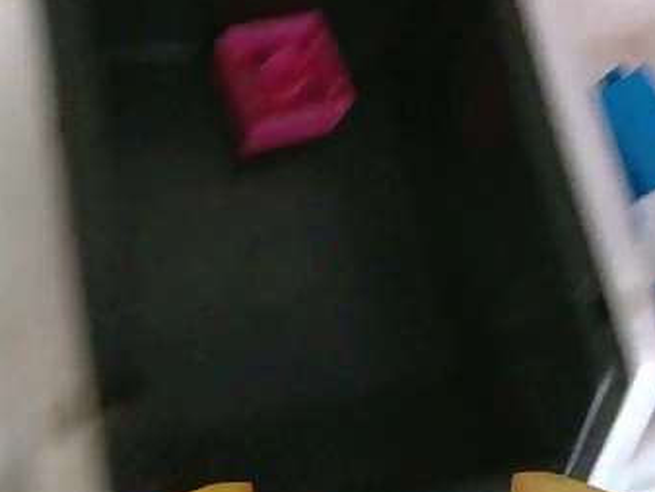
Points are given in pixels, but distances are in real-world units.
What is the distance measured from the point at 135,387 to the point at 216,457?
80 mm

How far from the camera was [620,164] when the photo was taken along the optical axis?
0.249 metres

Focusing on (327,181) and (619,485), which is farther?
(327,181)

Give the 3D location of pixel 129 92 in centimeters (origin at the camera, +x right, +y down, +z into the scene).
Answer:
(-6.1, -4.8, 23.8)

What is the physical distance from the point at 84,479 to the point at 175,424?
79mm

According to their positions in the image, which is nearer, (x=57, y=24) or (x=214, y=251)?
(x=57, y=24)

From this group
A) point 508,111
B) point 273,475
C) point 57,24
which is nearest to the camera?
point 57,24

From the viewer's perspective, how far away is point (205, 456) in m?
0.215

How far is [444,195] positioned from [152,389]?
0.338 feet

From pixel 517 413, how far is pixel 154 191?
0.409 ft

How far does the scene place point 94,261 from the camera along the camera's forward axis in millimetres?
147

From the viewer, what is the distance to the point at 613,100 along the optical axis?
25.3 cm

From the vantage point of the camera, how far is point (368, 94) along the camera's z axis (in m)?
0.256

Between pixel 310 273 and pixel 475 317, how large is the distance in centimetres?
5.3

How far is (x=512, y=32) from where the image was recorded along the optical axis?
0.633 feet

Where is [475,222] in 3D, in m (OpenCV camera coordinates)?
(0.043, -0.007, 0.216)

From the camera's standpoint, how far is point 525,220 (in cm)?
19.3

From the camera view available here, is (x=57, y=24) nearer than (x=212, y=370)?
Yes

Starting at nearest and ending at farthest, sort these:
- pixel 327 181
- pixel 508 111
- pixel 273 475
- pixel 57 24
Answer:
pixel 57 24
pixel 508 111
pixel 273 475
pixel 327 181

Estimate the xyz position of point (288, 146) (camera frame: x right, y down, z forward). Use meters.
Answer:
(-0.012, -0.032, 0.248)

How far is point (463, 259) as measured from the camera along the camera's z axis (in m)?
0.225

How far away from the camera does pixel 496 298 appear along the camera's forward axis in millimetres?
210
